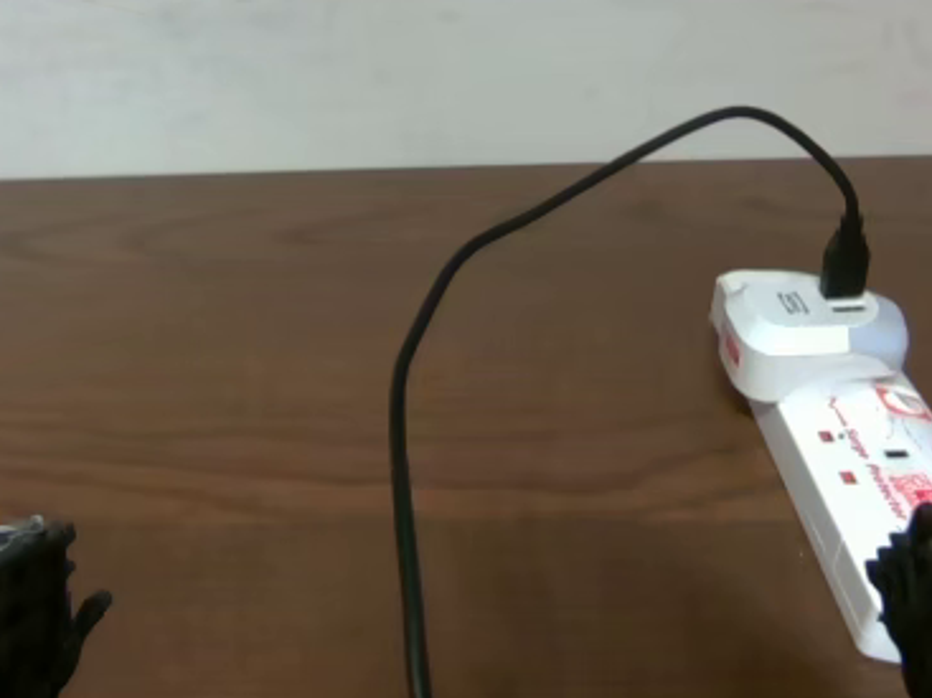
[INFO] left/right shift for the white adapter at (811, 349): right by 13.6 cm
[INFO] gripper approach offset of the white adapter at (811, 349): 21.5 cm
